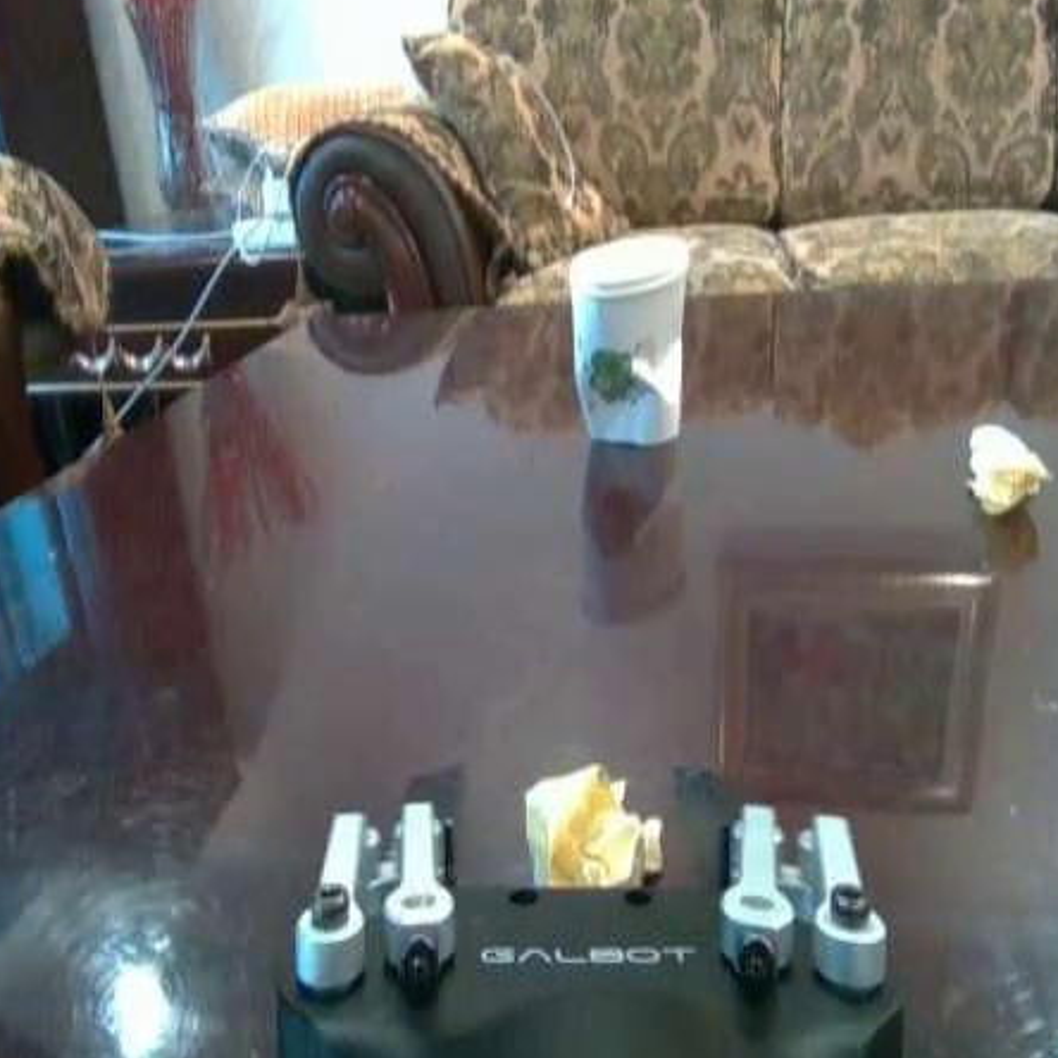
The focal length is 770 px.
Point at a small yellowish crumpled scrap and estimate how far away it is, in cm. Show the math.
Pixel: (584, 825)
Edge pixels: (527, 825), (646, 825)
Span in the image = 646 - 527 = 119 px
True span ~ 3.1 cm
Distance from the camera = focal length * true span / span in the image = 770 * 3.1 / 119 = 20.1 cm
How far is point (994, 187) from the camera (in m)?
1.52
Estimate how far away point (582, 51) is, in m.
1.65
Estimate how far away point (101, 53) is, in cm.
222.9
